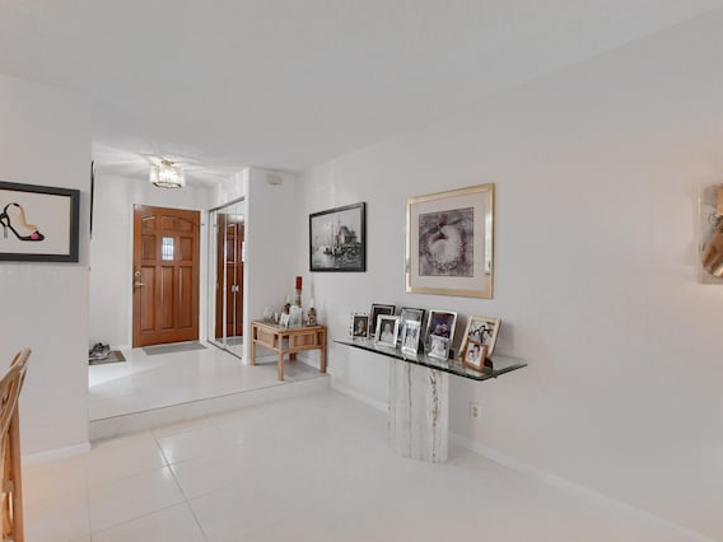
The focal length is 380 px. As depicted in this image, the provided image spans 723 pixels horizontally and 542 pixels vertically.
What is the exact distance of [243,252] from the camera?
4.60 metres

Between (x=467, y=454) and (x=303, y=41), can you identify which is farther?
(x=467, y=454)

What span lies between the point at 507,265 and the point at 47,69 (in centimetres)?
306

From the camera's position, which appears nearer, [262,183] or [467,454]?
[467,454]

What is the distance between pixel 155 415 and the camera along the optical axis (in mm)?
2890

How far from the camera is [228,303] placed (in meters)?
5.28

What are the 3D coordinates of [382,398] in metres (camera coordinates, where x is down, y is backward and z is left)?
(1.14, -3.37, -0.18)

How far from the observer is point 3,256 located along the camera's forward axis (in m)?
2.21

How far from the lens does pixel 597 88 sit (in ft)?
6.95

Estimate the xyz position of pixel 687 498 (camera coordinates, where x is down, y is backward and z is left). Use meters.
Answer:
(1.06, -1.83, -1.52)

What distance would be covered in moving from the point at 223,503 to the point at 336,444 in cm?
91

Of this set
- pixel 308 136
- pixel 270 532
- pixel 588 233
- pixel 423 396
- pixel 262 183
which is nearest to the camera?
pixel 270 532

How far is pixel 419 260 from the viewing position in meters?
3.03

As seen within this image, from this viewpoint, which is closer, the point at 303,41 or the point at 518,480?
the point at 303,41

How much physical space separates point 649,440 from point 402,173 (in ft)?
7.71

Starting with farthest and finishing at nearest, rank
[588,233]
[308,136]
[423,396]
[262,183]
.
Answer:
[262,183]
[308,136]
[423,396]
[588,233]

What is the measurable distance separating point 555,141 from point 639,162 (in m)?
0.46

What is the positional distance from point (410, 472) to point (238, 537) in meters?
1.08

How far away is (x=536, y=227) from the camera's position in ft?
7.75

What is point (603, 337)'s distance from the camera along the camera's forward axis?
6.87ft

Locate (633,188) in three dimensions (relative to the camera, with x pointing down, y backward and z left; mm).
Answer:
(-421, -1997, -1390)

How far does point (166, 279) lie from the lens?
5.18 meters

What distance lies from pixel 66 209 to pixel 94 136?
3.95 feet
